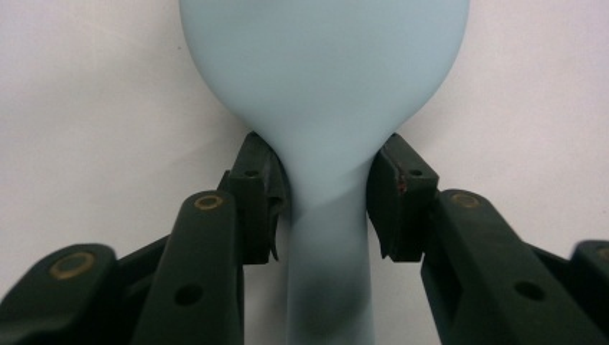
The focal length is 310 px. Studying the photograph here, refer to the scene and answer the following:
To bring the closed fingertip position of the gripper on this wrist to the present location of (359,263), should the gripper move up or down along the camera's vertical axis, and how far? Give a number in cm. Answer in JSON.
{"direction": "down", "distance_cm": 3.1}

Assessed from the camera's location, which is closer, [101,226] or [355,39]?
[355,39]

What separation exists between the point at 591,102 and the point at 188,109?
14.4 centimetres

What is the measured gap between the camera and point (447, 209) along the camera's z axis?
71 millimetres

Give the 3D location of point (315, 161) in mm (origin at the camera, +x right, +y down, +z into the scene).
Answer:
(3, -3, 88)

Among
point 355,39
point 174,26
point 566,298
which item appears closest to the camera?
point 566,298

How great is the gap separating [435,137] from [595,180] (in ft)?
0.199

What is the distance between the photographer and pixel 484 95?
0.364 ft

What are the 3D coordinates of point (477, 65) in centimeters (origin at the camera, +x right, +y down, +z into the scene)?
(6.2, -3.8, 11.1)

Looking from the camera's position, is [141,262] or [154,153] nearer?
[141,262]

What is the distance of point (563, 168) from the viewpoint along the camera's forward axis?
11.2cm

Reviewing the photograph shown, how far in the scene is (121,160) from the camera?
0.108 meters

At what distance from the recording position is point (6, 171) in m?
0.107

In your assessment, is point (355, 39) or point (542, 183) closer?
point (355, 39)

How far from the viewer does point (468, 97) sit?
4.36 inches

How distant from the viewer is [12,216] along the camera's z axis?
0.107 m

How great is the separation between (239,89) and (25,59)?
0.278 feet

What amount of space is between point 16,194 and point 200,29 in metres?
0.091

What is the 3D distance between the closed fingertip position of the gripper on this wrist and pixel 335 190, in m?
0.021

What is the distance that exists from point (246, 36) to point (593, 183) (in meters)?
0.130

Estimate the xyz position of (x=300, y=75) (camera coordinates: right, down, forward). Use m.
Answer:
(-0.001, -0.025, 0.080)

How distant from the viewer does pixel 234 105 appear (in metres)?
0.084

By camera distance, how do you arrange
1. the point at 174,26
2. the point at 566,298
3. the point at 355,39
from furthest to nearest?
the point at 174,26 → the point at 355,39 → the point at 566,298

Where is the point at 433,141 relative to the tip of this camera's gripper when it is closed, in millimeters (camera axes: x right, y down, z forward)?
(41, -6, 3)

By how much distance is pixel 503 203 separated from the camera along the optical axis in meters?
0.112

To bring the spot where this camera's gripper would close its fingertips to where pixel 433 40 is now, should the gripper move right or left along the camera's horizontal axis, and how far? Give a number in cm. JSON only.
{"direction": "right", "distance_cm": 2.8}
